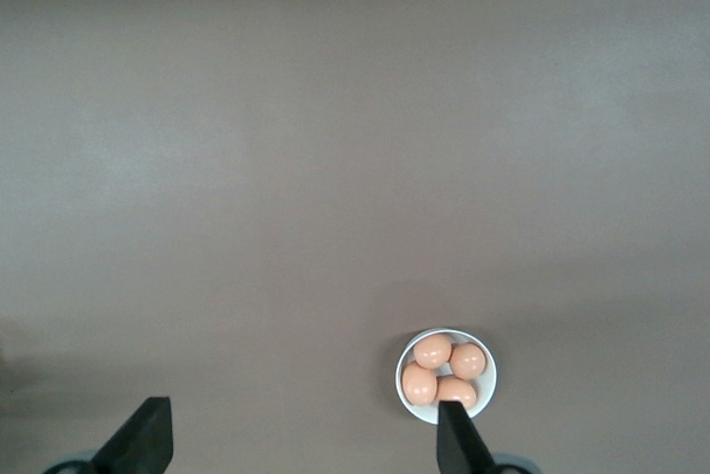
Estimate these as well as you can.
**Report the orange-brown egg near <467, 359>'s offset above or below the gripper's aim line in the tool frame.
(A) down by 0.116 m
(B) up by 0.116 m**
A

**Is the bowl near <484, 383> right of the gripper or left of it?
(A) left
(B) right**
B

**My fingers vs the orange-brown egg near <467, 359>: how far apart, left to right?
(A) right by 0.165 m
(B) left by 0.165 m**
A

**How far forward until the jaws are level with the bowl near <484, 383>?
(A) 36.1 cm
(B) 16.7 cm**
A

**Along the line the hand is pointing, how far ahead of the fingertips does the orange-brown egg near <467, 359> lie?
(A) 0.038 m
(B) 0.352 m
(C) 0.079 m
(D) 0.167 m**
B

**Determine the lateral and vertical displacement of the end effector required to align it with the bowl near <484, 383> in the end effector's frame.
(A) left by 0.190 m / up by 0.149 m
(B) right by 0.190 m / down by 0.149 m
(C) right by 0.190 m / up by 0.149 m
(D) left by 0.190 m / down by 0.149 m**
B

